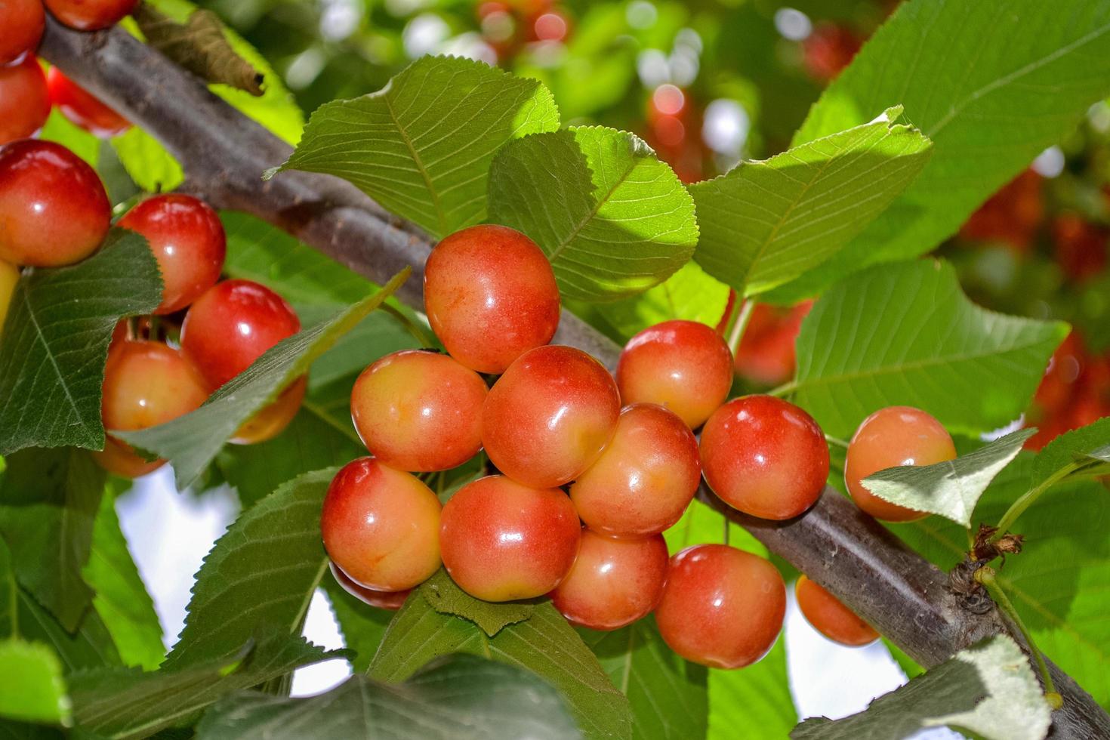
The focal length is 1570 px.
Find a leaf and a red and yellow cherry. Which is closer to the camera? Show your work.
Leaf: pixel (249, 392), depth ≈ 23.4 cm
Red and yellow cherry: pixel (490, 297), depth ≈ 26.6 cm
Depths: 23.4 < 26.6
Closer: leaf
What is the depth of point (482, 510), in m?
0.265
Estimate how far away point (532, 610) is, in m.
0.282
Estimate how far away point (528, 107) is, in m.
0.278
